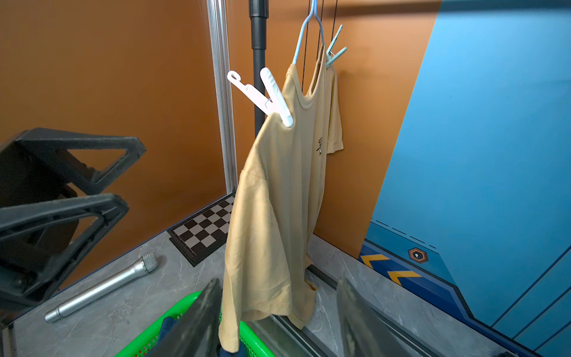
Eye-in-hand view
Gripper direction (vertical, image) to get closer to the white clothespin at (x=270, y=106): up.
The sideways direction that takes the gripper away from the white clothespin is right.
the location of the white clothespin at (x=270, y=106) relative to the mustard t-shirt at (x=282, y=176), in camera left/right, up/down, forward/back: 1.3 centimeters to the left, 6.8 centimeters up and 2.6 centimeters back
